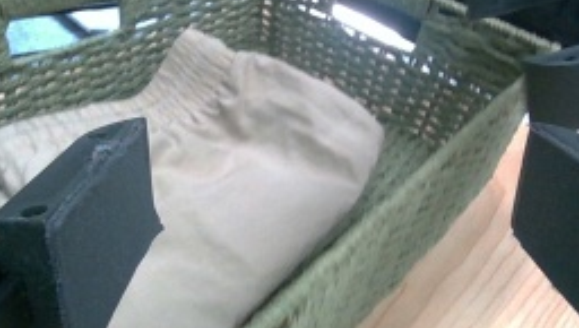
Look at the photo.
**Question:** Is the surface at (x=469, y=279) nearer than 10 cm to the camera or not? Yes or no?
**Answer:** No.

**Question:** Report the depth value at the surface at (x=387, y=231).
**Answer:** In this image, the depth of the surface at (x=387, y=231) is roughly 20.5 cm.

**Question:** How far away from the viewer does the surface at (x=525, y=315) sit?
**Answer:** The distance from the camera to the surface at (x=525, y=315) is 29.7 cm.

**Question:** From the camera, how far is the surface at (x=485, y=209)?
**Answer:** In this image, the depth of the surface at (x=485, y=209) is roughly 35.7 cm.

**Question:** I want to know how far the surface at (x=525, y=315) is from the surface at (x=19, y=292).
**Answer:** The surface at (x=19, y=292) lies at a distance from the surface at (x=525, y=315) of about 30.0 cm.

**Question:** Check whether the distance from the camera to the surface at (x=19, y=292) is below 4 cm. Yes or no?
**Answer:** No.

